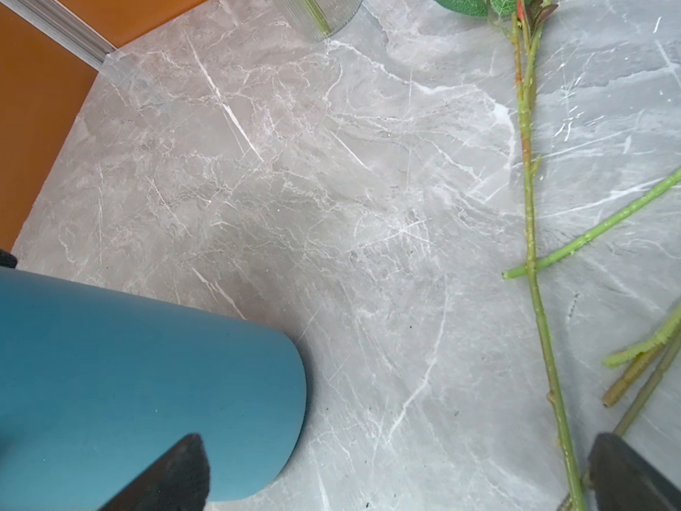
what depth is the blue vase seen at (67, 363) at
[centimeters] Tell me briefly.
The blue vase seen at (67, 363) has a depth from the camera of 16.7 centimeters.
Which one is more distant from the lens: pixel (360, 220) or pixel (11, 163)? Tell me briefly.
Seen from the camera, of pixel (360, 220) and pixel (11, 163) the further one is pixel (11, 163).
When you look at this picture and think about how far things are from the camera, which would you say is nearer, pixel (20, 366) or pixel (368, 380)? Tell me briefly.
Depth-wise, of pixel (20, 366) and pixel (368, 380), the nearer is pixel (20, 366).
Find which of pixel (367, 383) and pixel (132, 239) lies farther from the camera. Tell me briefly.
Given pixel (367, 383) and pixel (132, 239), the farther one from the lens is pixel (132, 239).
